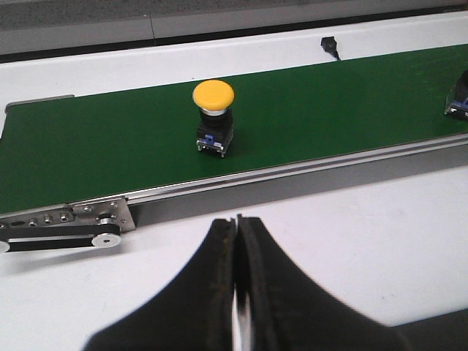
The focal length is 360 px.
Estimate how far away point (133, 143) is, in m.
0.391
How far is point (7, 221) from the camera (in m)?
0.336
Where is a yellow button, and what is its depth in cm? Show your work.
Location: (213, 95)
Edges: (192, 95), (234, 95)
Size in the image = 234 - 192 = 42 px
Real size: about 3.8 cm
Depth = focal length * real size / size in the image = 360 * 3.8 / 42 = 32.6 cm
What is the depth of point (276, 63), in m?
0.590
